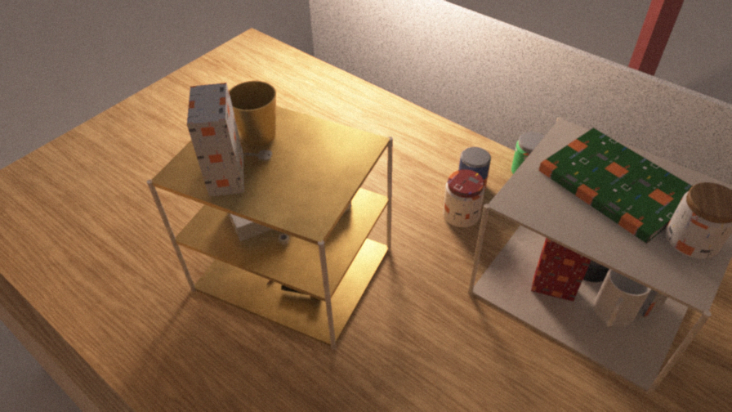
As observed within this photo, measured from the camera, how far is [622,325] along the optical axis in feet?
3.951

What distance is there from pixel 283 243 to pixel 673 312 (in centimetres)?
82.4

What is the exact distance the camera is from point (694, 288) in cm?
94.6

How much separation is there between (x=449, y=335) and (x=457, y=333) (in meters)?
0.016

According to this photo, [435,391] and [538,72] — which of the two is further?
[538,72]

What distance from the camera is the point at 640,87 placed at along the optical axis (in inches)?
62.06

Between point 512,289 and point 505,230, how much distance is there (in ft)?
0.581

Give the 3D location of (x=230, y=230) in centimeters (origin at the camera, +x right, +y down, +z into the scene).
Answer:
(-27.4, 4.9, 118.8)

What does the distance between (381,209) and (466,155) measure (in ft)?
1.048

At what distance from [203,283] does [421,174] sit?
2.013 ft

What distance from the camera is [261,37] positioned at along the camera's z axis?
6.613 ft

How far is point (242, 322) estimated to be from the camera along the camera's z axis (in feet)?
4.072

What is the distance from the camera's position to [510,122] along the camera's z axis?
1.943 metres

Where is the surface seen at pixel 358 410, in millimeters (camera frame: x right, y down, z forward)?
(-15, 385, 1104)

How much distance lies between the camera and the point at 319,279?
1100 mm

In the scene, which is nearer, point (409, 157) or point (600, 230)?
point (600, 230)

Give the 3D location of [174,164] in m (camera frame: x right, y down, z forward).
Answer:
(-0.354, -0.076, 1.083)

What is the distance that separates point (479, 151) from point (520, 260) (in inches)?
11.17

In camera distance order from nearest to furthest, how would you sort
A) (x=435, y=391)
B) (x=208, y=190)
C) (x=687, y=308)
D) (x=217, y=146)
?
(x=217, y=146), (x=208, y=190), (x=435, y=391), (x=687, y=308)

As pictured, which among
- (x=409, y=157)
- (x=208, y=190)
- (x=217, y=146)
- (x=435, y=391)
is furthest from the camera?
(x=409, y=157)

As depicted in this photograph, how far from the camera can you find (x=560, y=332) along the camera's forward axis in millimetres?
1201

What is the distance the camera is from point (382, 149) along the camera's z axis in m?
1.101
